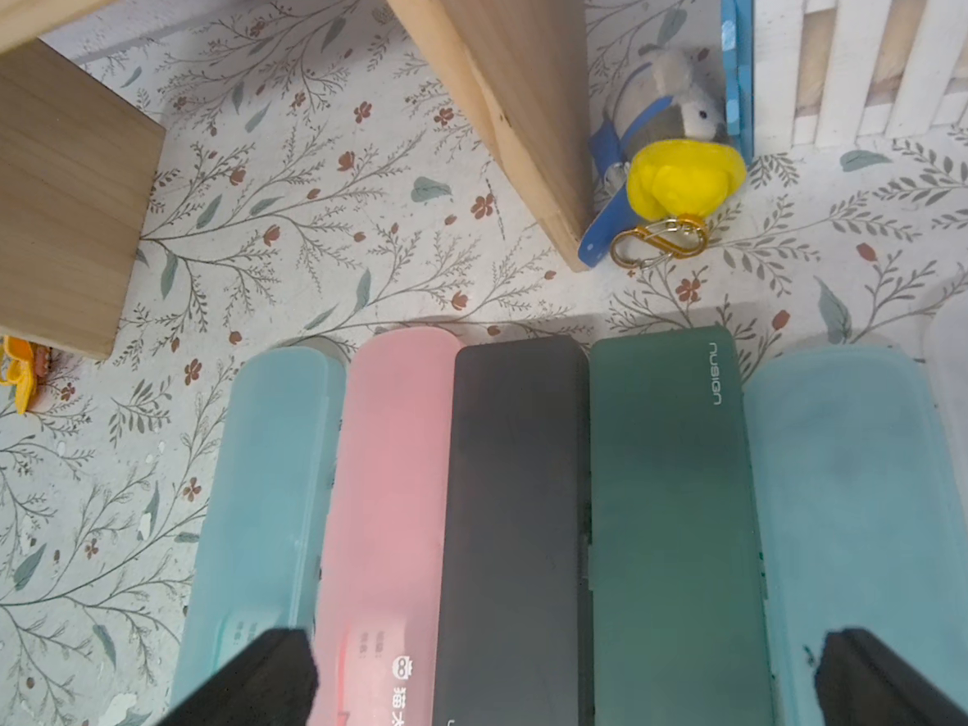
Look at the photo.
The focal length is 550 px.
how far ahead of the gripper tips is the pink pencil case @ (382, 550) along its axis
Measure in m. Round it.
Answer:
0.15 meters
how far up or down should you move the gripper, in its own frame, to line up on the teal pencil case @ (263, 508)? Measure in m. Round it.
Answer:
Down by 0.13 meters
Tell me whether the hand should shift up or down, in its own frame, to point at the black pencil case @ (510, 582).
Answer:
Down
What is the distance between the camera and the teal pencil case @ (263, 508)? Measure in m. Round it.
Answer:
0.32 meters
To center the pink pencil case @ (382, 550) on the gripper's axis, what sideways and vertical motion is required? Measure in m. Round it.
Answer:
Left by 0.10 meters; down by 0.13 meters
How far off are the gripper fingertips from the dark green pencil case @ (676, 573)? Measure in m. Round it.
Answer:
0.15 meters
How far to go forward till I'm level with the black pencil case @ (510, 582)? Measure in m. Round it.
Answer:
0.12 meters
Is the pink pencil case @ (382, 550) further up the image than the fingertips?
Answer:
Yes
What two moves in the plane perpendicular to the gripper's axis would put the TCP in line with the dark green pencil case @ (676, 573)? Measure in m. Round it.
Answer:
Right by 0.05 meters; down by 0.10 meters
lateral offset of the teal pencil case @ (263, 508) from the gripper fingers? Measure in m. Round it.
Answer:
Left by 0.18 meters
